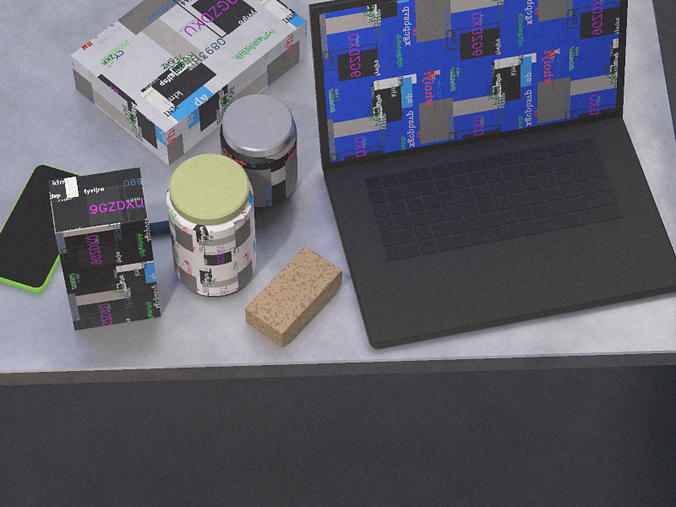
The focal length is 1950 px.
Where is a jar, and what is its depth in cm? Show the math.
Position in the image: (212, 224)
Edge pixels: (170, 227), (253, 222)
Apparent span = sqrt((253 - 170)^2 + (227 - 222)^2) = 83 px
Actual span ≈ 8.6 cm
Depth = focal length * actual span / apparent span = 1950 * 8.6 / 83 = 202.0 cm
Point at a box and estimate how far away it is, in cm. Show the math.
Position in the image: (293, 297)
Edge pixels: (260, 331), (327, 260)
Apparent span = sqrt((327 - 260)^2 + (331 - 260)^2) = 98 px
Actual span ≈ 10.6 cm
Depth = focal length * actual span / apparent span = 1950 * 10.6 / 98 = 210.9 cm
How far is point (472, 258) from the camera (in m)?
2.098
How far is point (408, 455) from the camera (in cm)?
266.8
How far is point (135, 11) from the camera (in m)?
2.215
